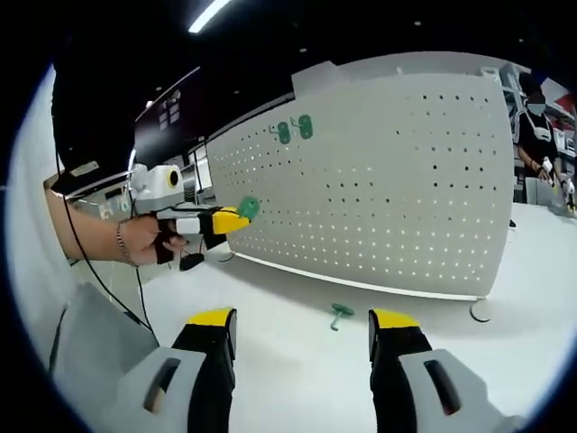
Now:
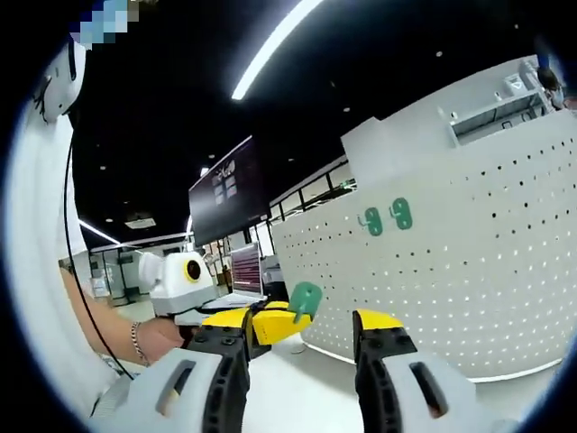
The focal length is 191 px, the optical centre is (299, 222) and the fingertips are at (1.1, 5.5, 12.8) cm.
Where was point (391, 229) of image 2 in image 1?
[296, 138]
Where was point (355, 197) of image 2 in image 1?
[272, 114]
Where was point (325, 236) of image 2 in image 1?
[246, 147]
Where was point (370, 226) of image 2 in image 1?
[280, 136]
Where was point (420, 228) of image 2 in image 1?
[322, 140]
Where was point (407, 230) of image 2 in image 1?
[309, 139]
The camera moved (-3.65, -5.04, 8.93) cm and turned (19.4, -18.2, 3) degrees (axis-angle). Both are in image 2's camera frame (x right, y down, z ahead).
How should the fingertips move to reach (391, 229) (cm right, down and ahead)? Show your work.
In image 1: (296, 138)
Lens distortion: too large to triangulate
Estimated depth: about 25.9 cm
Right of the camera: about 13.6 cm
Down from the camera: about 1.1 cm
From the fingertips = (right, down, depth) - fingertips = (13.6, 1.1, 25.9) - (1.1, 5.5, 12.8) = (12.5, -4.4, 13.1) cm
Between the fingers? no
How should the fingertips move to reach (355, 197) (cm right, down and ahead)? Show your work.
In image 1: (272, 114)
Lens distortion: too large to triangulate
Estimated depth: about 30.2 cm
Right of the camera: about 9.2 cm
Down from the camera: about -4.1 cm
From the fingertips = (right, down, depth) - fingertips = (9.2, -4.1, 30.2) - (1.1, 5.5, 12.8) = (8.1, -9.6, 17.4) cm
Between the fingers? no
